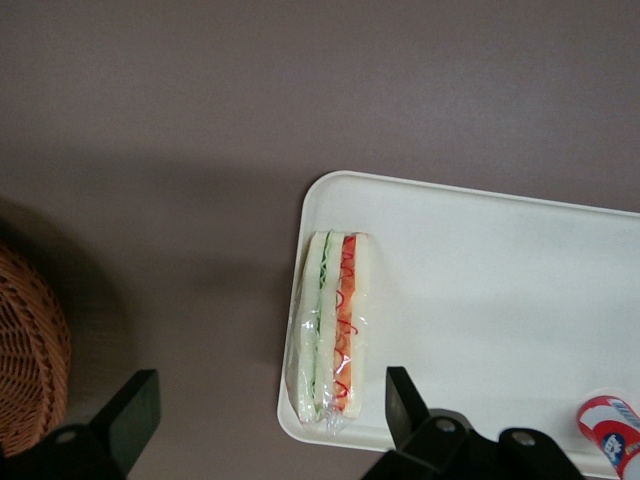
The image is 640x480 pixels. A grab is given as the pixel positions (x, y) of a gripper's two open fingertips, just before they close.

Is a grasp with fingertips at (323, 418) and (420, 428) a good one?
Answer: No

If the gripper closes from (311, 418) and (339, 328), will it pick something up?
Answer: No

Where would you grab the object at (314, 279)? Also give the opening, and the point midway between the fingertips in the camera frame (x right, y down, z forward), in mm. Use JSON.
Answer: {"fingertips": [[271, 354], [384, 361]], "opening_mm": 86, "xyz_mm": [4, 85, 293]}

